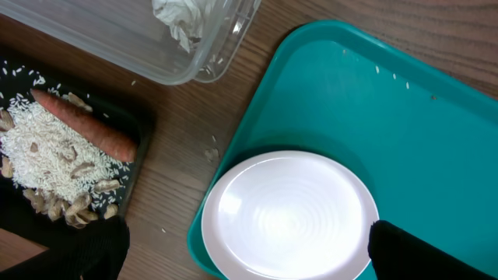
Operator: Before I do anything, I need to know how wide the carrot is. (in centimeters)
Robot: 2.1 centimetres.
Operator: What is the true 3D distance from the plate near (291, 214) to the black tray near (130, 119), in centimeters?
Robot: 20.1 centimetres.
